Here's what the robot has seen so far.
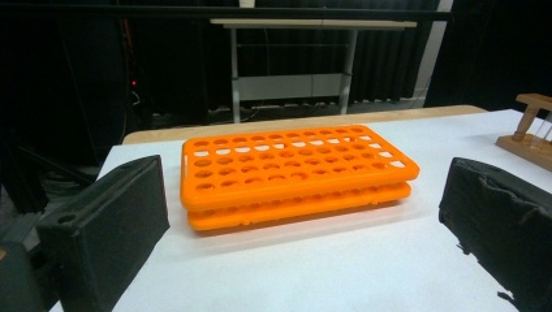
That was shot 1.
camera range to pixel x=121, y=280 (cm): 6.6
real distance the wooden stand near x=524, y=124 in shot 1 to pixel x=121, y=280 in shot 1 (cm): 56.0
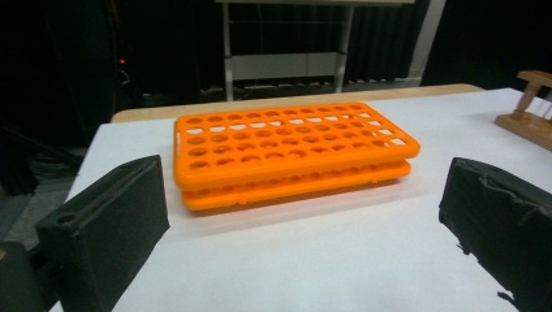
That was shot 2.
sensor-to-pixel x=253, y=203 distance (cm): 27.6
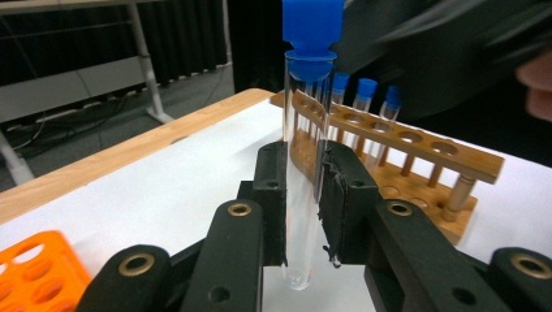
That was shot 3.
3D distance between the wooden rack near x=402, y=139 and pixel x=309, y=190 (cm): 21.9
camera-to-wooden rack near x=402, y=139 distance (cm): 26.8
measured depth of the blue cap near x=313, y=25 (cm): 6.1
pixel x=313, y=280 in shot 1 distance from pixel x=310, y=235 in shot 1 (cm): 5.0
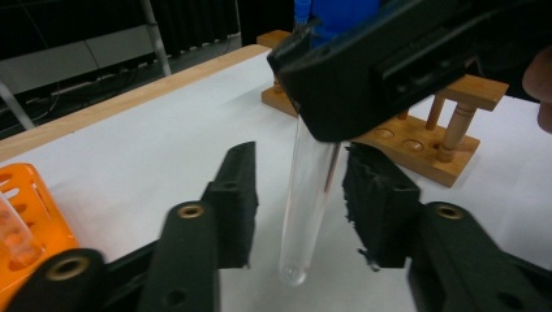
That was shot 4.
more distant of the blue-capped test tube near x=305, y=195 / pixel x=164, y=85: pixel x=164, y=85
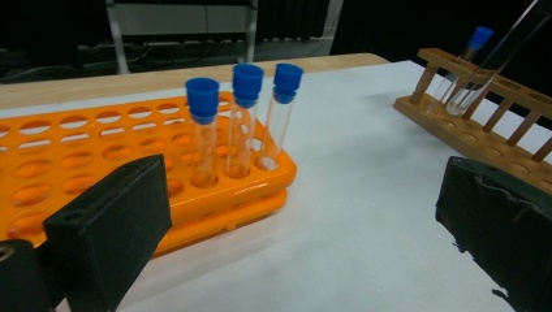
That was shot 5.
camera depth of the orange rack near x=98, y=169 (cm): 17.3
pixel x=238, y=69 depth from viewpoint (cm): 14.4
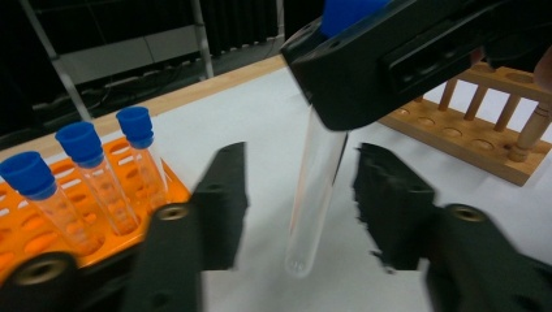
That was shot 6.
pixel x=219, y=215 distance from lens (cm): 7.5
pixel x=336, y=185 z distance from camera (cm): 26.6
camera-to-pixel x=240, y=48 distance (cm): 240.5
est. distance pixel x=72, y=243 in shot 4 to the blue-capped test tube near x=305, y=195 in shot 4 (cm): 15.7
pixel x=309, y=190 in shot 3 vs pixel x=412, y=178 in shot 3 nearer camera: pixel x=309, y=190 in shot 3
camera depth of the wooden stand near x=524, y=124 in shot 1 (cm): 42.9
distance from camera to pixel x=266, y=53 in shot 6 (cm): 232.2
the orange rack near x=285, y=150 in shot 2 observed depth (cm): 27.3
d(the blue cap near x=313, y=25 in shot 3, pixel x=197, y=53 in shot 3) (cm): 251.4
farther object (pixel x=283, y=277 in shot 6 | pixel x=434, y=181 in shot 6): pixel x=434, y=181 in shot 6
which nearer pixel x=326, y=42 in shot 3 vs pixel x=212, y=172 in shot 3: pixel x=326, y=42 in shot 3
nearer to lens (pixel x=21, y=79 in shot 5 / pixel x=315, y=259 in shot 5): pixel x=315, y=259 in shot 5
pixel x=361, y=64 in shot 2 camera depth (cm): 239.6
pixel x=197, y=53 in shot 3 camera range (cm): 234.3
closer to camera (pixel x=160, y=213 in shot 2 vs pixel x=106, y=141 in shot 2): pixel x=160, y=213 in shot 2
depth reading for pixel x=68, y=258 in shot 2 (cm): 5.5
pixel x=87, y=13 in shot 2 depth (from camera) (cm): 112.0
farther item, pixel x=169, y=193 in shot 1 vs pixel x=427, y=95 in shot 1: pixel x=427, y=95 in shot 1
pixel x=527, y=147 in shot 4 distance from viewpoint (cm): 29.3
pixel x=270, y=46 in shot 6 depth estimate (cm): 247.6
